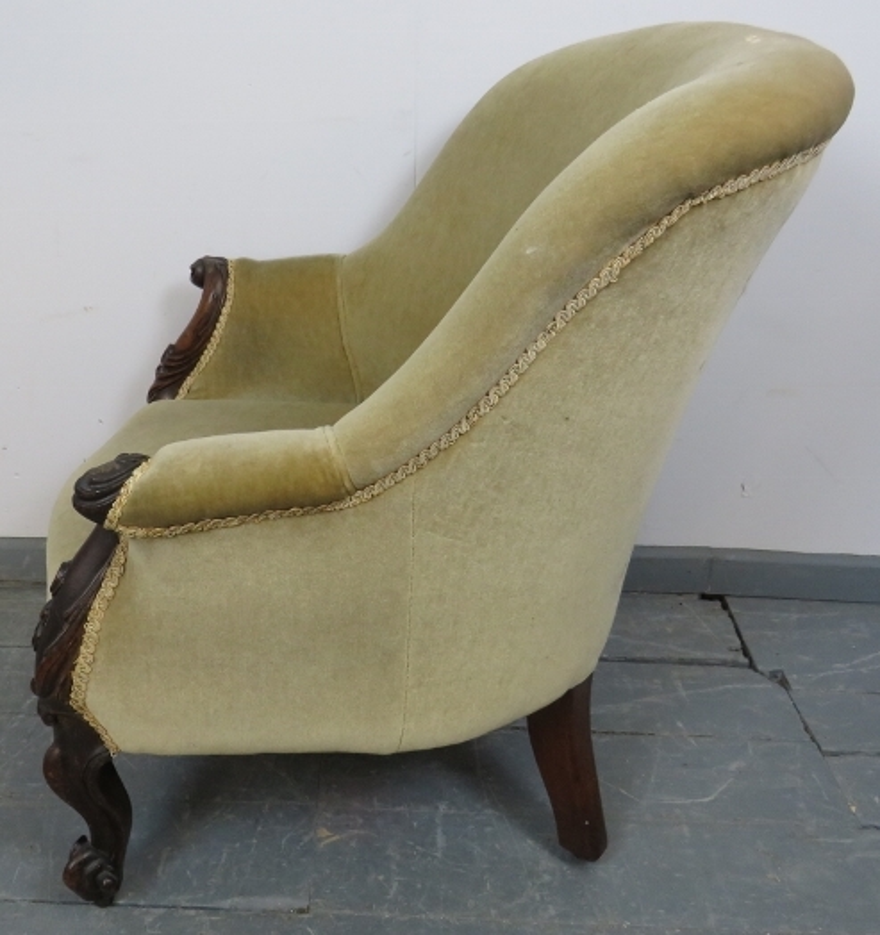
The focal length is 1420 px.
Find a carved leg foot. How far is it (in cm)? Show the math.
Pixel: (91, 802)
Edge pixels: (70, 714), (109, 903)
Size in the image = √((109 − 70)² + (903 − 714)²) = 193 px
Real size ≈ 20.2 cm
Distance from the camera = focal length × real size ÷ size in the image = 1420 × 20.2 ÷ 193 = 148.6 cm
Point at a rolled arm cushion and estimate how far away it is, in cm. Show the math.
Pixel: (232, 479)
Edge pixels: (116, 500), (341, 459)
Size in the image = √((341 − 116)² + (500 − 459)²) = 229 px
Real size ≈ 20.5 cm
Distance from the camera = focal length × real size ÷ size in the image = 1420 × 20.5 ÷ 229 = 127.1 cm
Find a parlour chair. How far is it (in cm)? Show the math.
Pixel: (427, 438)
Edge pixels: (70, 880), (791, 38)
Size in the image = √((791 − 70)² + (880 − 38)²) = 1109 px
Real size ≈ 104.6 cm
Distance from the camera = focal length × real size ÷ size in the image = 1420 × 104.6 ÷ 1109 = 133.9 cm
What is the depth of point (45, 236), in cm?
199.8
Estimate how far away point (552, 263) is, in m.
1.18
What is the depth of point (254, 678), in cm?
138.1
